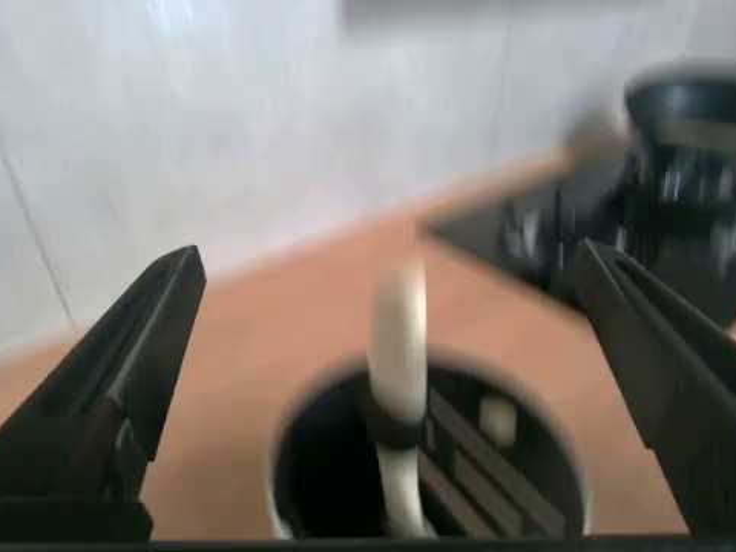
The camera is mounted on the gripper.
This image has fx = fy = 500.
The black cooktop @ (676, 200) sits 0.83 m from the camera.
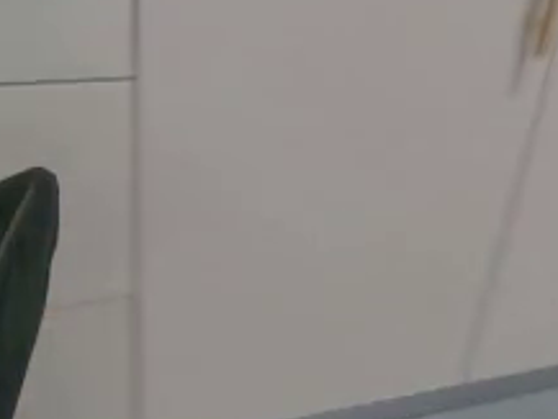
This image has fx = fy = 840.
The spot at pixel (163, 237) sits 0.77 m from the camera.
